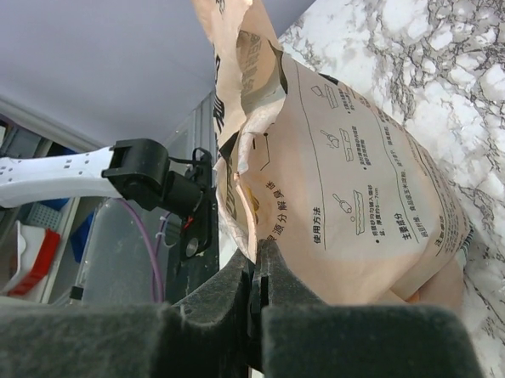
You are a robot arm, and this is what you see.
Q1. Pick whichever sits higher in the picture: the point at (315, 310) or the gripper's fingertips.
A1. the gripper's fingertips

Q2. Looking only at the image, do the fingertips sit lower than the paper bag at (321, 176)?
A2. yes

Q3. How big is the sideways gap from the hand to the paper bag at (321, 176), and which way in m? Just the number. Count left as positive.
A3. -0.032

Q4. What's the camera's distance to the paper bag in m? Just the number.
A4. 0.173

